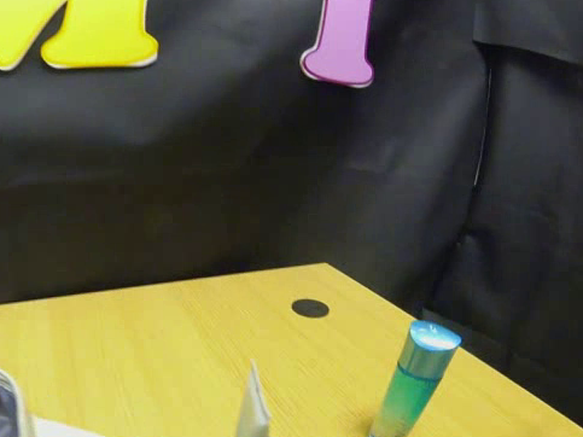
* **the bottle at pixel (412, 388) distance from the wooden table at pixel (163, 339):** 11.2 in
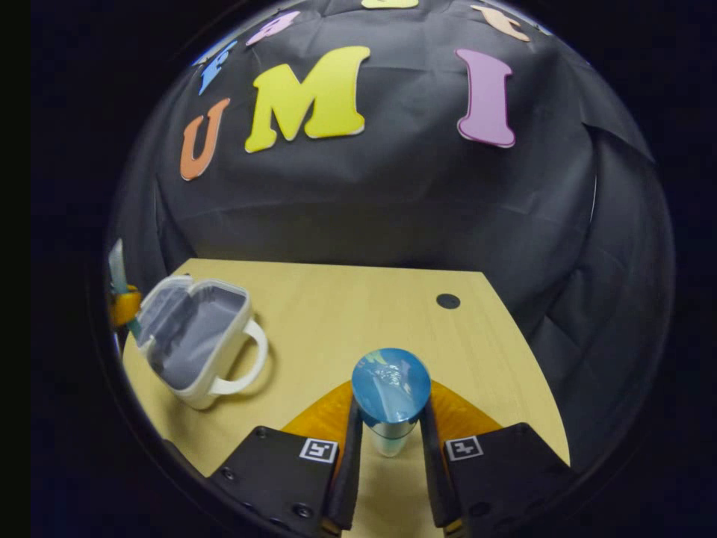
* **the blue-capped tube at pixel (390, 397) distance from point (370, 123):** 24.4 in
